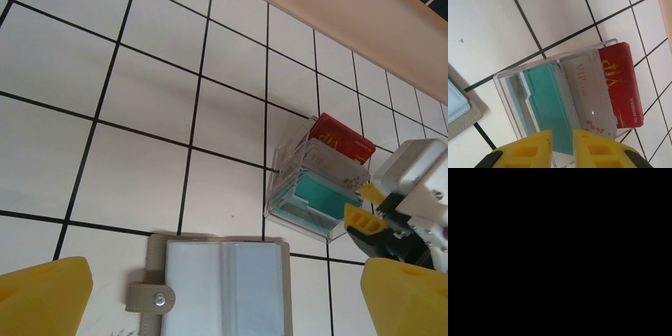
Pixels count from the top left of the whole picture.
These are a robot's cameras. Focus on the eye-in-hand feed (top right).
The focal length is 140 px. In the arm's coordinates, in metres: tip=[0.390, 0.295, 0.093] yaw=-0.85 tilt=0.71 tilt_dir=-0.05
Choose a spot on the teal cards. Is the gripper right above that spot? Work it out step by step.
Teal cards: pixel (547, 105)
Going straight down, the gripper lands at: (543, 126)
Error right in the image ~ 0.001 m
Error up in the image ~ 0.018 m
Image right, in the arm's axes = (cos(yaw), sin(yaw)) = (cos(-0.85), sin(-0.85)) = (0.660, -0.751)
Image up, in the arm's axes = (-sin(yaw), cos(yaw)) = (0.751, 0.660)
Move = error right * image right + error up * image up = 0.001 * (0.660, -0.751) + 0.018 * (0.751, 0.660) = (0.014, 0.011) m
New position = tip + move = (0.390, 0.295) + (0.014, 0.011) = (0.404, 0.306) m
Length of the move = sqrt(0.014**2 + 0.011**2) = 0.018 m
Lined up (within 0.02 m)? 0.018 < 0.02, so yes
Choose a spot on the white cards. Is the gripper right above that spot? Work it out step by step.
White cards: pixel (588, 94)
Going straight down, the gripper lands at: (543, 126)
Error right in the image ~ 0.037 m
Error up in the image ~ 0.026 m
Image right, in the arm's axes = (cos(yaw), sin(yaw)) = (cos(-0.85), sin(-0.85)) = (0.660, -0.751)
Image up, in the arm's axes = (-sin(yaw), cos(yaw)) = (0.751, 0.660)
Move = error right * image right + error up * image up = 0.037 * (0.660, -0.751) + 0.026 * (0.751, 0.660) = (0.044, -0.011) m
New position = tip + move = (0.390, 0.295) + (0.044, -0.011) = (0.434, 0.284) m
Length of the move = sqrt(0.044**2 + (-0.011)**2) = 0.045 m
Lined up (within 0.02 m)? 0.045 >= 0.02, so no
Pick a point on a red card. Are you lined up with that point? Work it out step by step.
Red card: pixel (619, 80)
Going straight down, the gripper lands at: (543, 126)
Error right in the image ~ 0.070 m
Error up in the image ~ 0.039 m
Image right, in the arm's axes = (cos(yaw), sin(yaw)) = (cos(-0.85), sin(-0.85)) = (0.660, -0.751)
Image up, in the arm's axes = (-sin(yaw), cos(yaw)) = (0.751, 0.660)
Move = error right * image right + error up * image up = 0.070 * (0.660, -0.751) + 0.039 * (0.751, 0.660) = (0.075, -0.027) m
New position = tip + move = (0.390, 0.295) + (0.075, -0.027) = (0.465, 0.268) m
Length of the move = sqrt(0.075**2 + (-0.027)**2) = 0.080 m
Lined up (within 0.02 m)? 0.080 >= 0.02, so no
